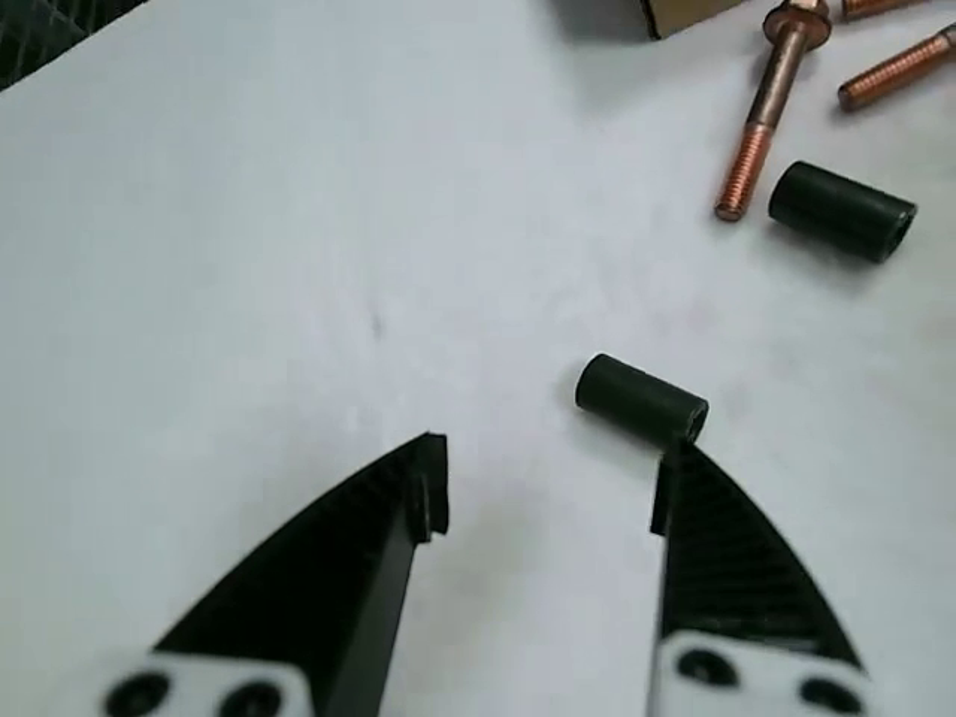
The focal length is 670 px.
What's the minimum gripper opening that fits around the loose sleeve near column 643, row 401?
0.017 metres
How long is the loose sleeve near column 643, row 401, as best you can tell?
0.035 metres
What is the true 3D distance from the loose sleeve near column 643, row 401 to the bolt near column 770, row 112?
0.101 metres
